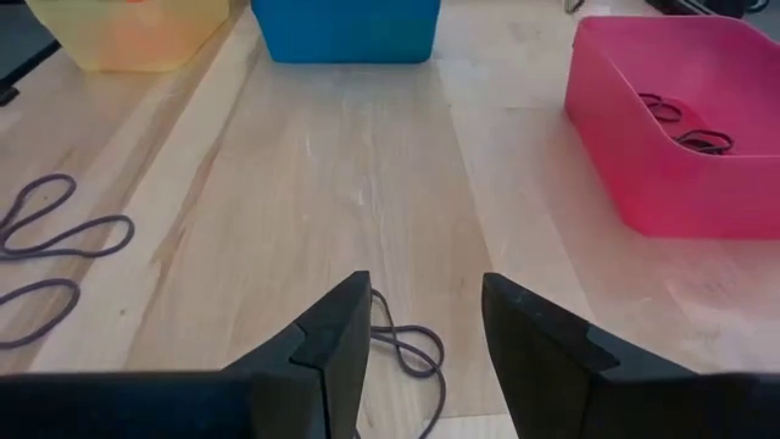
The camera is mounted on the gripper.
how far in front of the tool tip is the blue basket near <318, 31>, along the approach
For the fingertips to be even with the blue basket near <318, 31>, the arm must advance 326 millimeters.

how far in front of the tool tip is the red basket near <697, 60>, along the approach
For the fingertips to be even with the red basket near <697, 60>, the arm must advance 256 millimeters.

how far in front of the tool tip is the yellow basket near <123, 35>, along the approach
For the fingertips to be even with the yellow basket near <123, 35>, the arm must advance 313 millimeters.

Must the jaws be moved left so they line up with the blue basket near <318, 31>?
Yes.

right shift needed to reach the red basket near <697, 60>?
Yes.

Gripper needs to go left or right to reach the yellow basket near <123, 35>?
To line up with the yellow basket near <123, 35>, the gripper must shift left.

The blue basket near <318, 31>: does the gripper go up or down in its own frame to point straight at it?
To aim directly at the blue basket near <318, 31>, the end effector must shift, in its own frame, up.

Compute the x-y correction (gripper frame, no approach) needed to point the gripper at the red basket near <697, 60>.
To line the gripper up with the red basket near <697, 60> in its own frame, it should move 243 millimeters to the right and 68 millimeters up.

